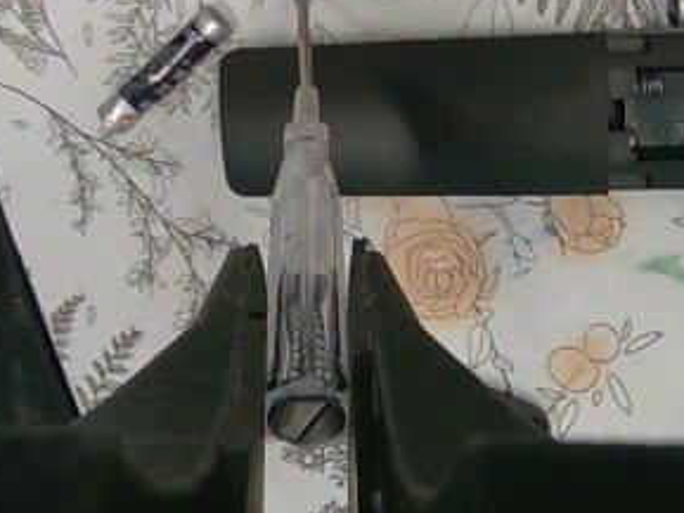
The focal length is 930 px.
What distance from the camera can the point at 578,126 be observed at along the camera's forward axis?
0.697 ft

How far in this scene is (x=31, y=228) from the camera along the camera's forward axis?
267mm

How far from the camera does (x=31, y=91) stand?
0.257m

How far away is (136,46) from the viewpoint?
0.247 meters

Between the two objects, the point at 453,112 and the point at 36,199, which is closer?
the point at 453,112

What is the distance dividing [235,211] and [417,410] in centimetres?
17.1

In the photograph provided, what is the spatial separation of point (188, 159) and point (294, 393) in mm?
145

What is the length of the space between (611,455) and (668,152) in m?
0.190

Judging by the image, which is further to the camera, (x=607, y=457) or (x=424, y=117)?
(x=424, y=117)

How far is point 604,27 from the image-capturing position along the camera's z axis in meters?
0.218

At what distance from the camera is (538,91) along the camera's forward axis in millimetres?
213

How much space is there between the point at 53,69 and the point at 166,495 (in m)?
0.230

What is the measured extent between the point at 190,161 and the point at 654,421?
0.137m

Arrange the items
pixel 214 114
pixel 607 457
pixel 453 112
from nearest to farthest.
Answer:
1. pixel 607 457
2. pixel 453 112
3. pixel 214 114

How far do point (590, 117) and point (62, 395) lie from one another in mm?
172

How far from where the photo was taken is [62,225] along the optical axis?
264 mm

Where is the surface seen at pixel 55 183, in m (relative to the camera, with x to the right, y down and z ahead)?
(-0.081, -0.021, 0.262)

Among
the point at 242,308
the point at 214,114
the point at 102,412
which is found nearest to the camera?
the point at 102,412

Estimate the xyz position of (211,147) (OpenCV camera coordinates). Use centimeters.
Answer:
(-3.5, -2.9, 24.9)

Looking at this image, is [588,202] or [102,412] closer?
[102,412]

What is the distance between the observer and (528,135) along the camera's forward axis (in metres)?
0.216

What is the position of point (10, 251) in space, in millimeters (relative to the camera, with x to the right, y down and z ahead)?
(-98, -2, 274)

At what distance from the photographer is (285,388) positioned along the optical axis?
117mm
